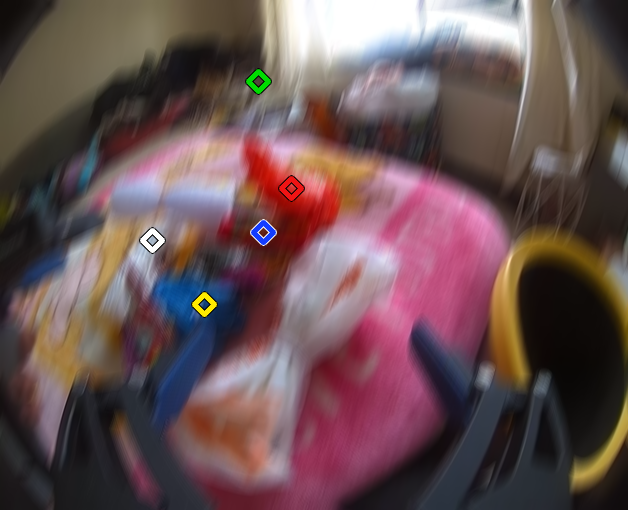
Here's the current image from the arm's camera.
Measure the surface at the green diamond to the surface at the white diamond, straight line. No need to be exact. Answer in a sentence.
My estimate is 173 cm.

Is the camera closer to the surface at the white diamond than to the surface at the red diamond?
No.

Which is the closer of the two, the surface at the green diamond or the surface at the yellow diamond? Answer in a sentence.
Pretty sure it's the surface at the yellow diamond.

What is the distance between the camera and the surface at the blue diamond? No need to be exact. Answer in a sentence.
I'd estimate 22 cm.

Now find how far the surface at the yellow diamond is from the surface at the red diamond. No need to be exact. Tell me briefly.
Around 10 cm.

